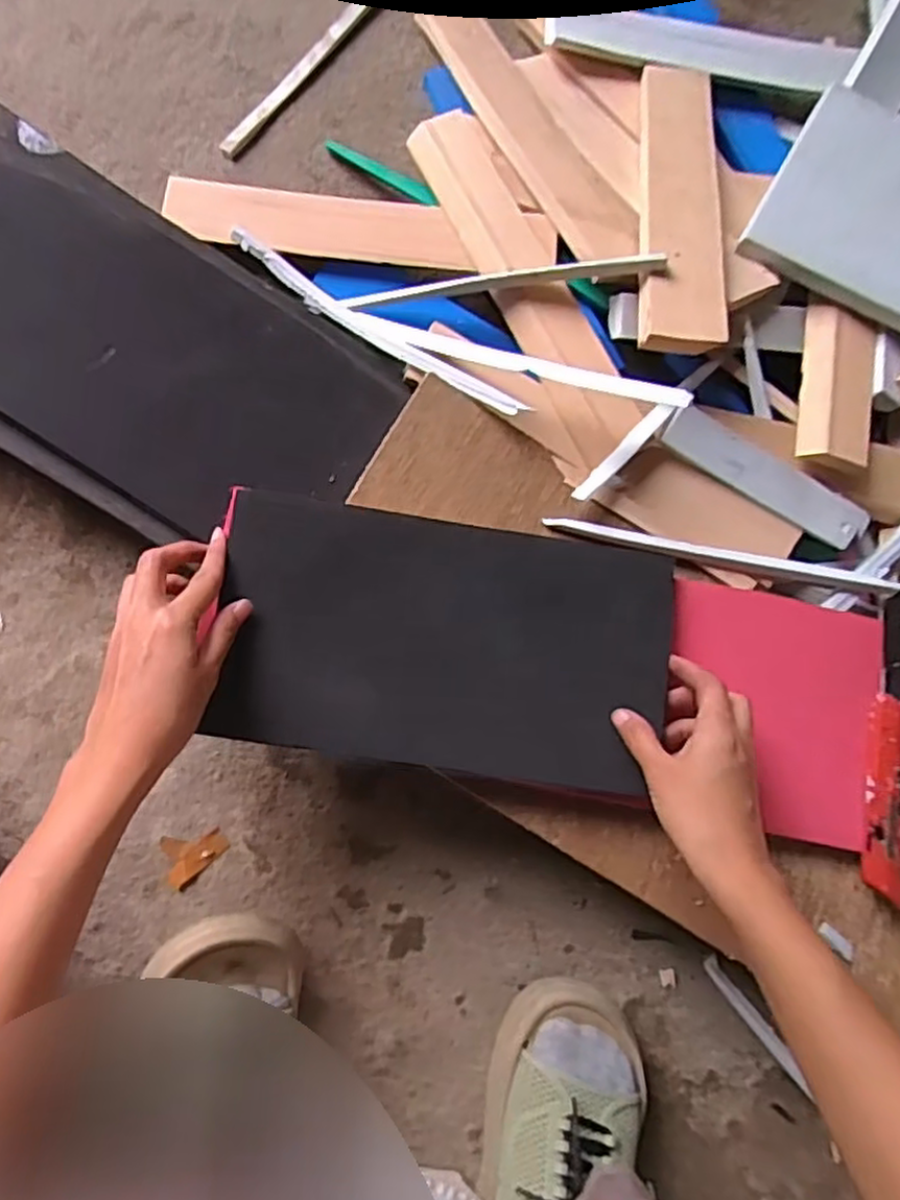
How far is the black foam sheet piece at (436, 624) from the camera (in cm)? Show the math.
Edge pixels: (219, 603), (668, 672)
Actual span ~ 28.4 cm
Span in pixels = sqrt((668 - 219)**2 + (672 - 603)**2) = 454 px
Focal length ~ 730 px
Depth = focal length * actual span / span in pixels = 730 * 28.4 / 454 = 45.7 cm
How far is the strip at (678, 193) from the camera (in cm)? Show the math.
Edge pixels: (682, 69), (682, 353)
Actual span ~ 19.9 cm
Span in pixels = 353 - 69 = 284 px
Depth = focal length * actual span / span in pixels = 730 * 19.9 / 284 = 51.2 cm
